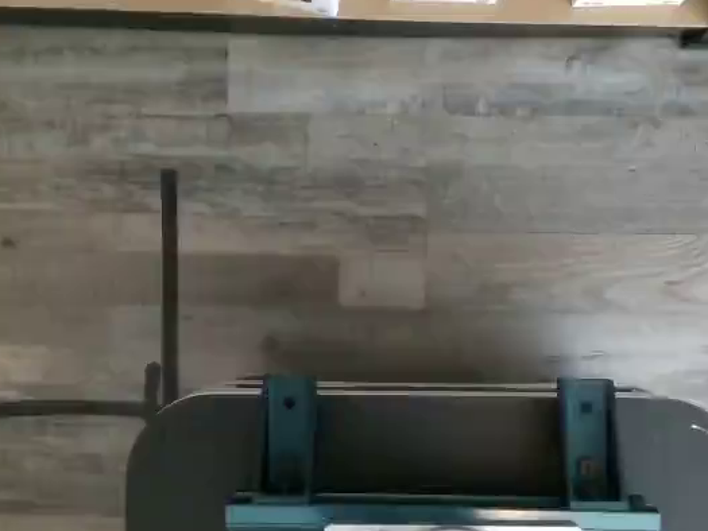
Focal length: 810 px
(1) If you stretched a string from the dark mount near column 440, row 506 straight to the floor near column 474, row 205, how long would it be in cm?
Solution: 47.1 cm
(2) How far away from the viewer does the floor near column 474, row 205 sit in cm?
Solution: 98.8 cm
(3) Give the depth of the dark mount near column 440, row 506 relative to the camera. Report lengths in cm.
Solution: 59.9 cm
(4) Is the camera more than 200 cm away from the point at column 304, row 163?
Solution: No
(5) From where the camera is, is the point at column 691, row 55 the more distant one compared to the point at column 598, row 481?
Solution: Yes
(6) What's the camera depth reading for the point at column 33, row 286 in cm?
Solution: 101.4 cm
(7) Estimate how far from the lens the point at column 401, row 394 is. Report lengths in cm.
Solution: 66.7 cm
